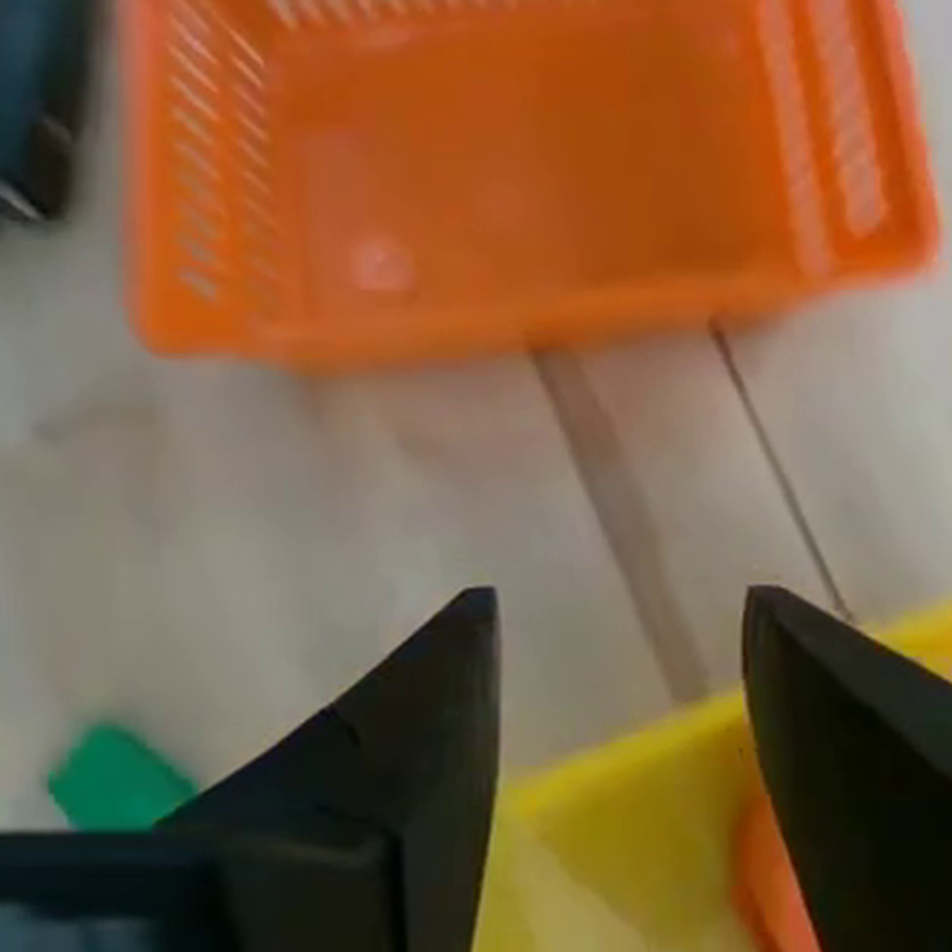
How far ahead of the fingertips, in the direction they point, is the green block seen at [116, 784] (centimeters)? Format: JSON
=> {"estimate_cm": 7}
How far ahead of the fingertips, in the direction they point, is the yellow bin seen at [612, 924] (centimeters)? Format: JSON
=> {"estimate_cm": 6}
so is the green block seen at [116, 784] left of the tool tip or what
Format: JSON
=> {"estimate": true}
